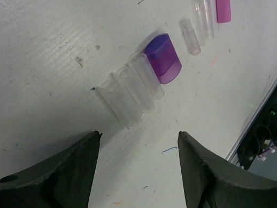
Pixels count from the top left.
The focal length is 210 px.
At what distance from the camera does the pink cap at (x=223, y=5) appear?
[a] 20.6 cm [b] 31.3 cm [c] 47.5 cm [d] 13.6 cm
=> a
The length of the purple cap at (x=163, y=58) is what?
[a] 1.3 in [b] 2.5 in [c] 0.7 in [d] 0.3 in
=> a
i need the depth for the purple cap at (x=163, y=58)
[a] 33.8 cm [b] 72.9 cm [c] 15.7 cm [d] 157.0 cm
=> c
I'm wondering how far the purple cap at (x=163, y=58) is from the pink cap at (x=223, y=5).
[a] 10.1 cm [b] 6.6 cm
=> a
